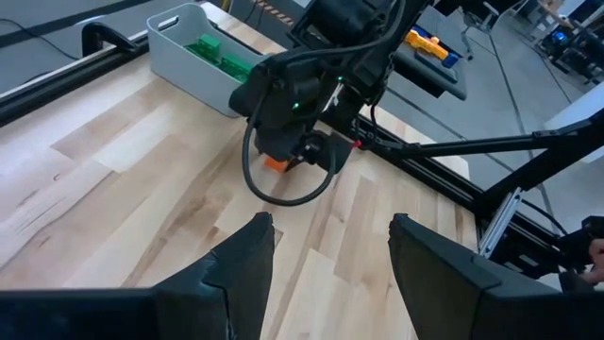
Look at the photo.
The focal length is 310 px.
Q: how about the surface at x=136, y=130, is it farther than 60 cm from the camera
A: no
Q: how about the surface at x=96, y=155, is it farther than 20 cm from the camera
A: yes
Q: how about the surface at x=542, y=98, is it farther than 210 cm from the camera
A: yes
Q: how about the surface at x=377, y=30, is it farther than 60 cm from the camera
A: no
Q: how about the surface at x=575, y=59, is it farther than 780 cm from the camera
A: no
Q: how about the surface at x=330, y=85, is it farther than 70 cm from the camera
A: no
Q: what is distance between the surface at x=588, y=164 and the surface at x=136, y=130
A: about 486.8 cm
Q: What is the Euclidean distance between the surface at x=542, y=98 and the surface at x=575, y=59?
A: about 83.7 cm
